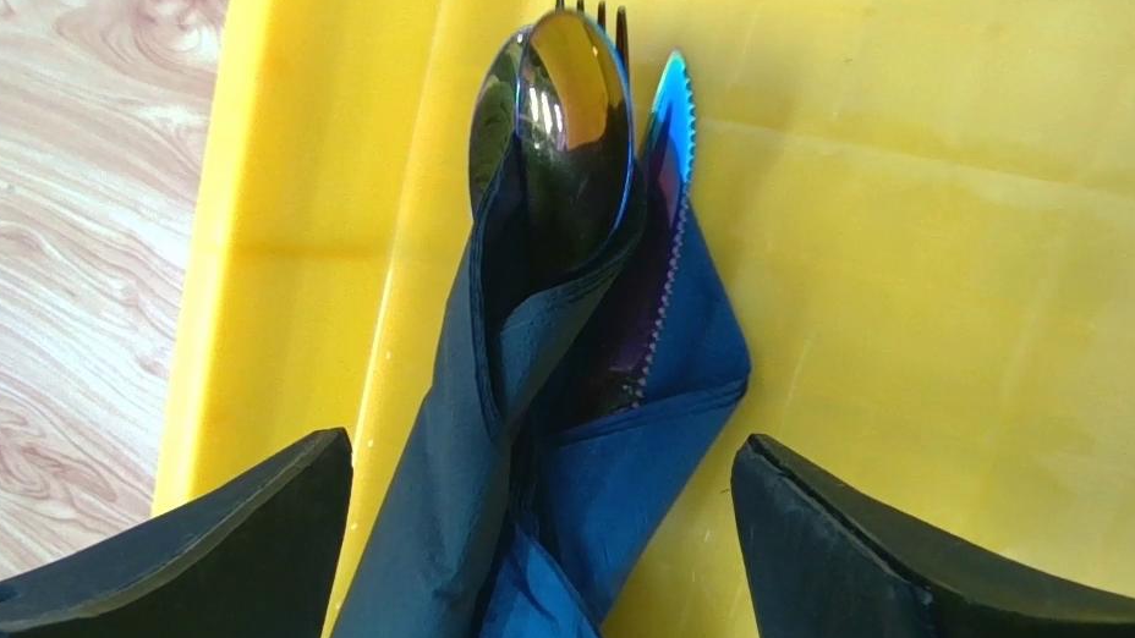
width across the spoon at x=574, y=87 = 2.4cm
the spoon at x=574, y=87 tip-to-tip length = 5.5cm
the yellow bin depth = 16.6cm
